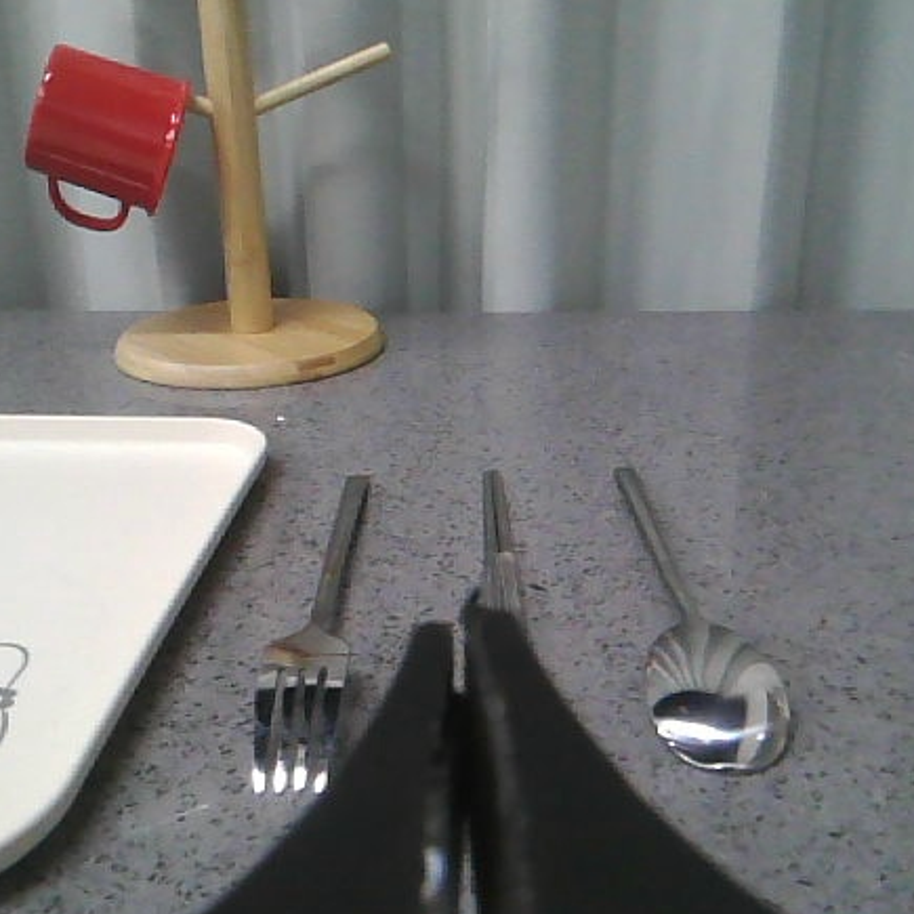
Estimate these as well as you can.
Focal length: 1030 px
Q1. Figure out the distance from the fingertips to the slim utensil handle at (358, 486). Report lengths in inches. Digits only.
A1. 11.8

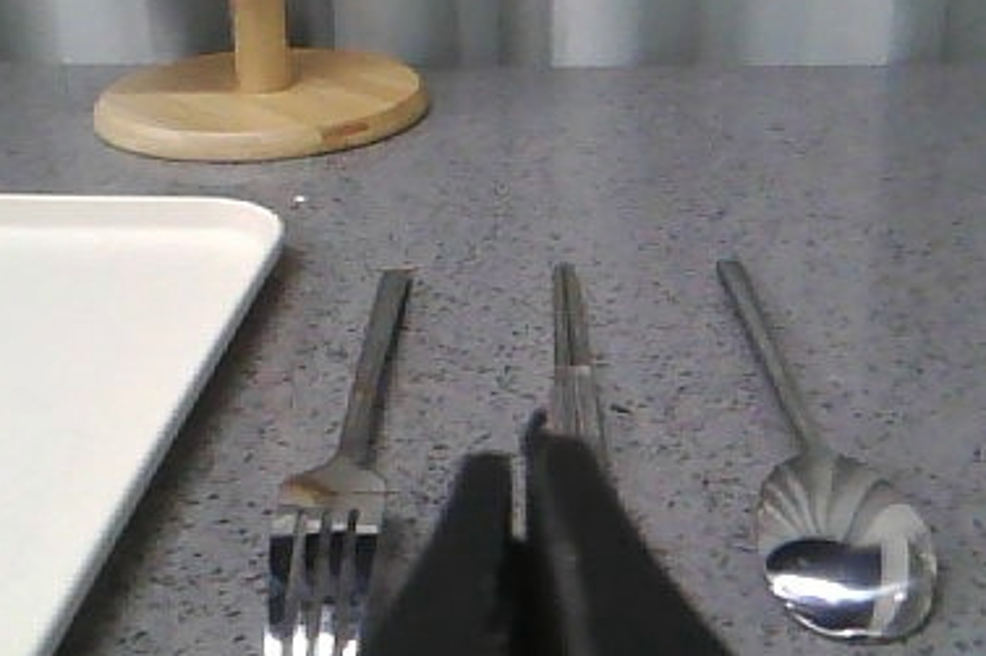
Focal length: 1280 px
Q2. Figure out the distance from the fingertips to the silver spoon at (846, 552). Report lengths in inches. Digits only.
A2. 6.8

